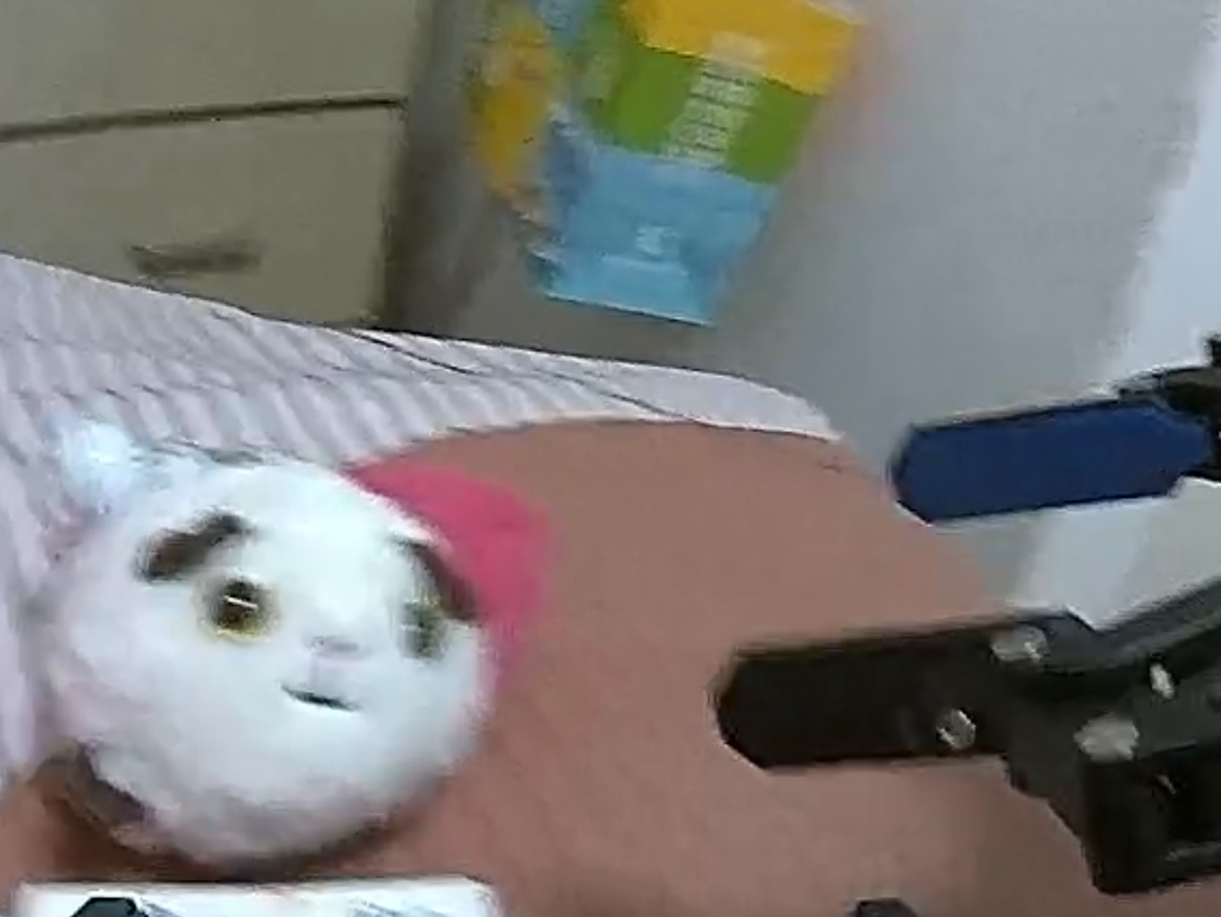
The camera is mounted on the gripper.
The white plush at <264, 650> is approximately 0.08 m in width.
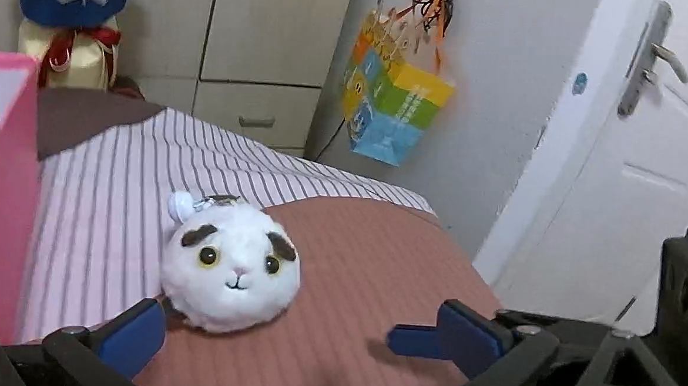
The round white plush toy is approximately 0.07 m in width.
